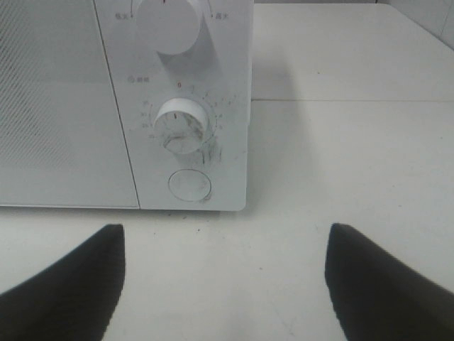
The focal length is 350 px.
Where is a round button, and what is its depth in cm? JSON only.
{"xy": [189, 185], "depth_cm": 29.4}
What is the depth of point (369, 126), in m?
0.47
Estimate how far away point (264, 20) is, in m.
0.88
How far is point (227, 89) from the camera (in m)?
0.24
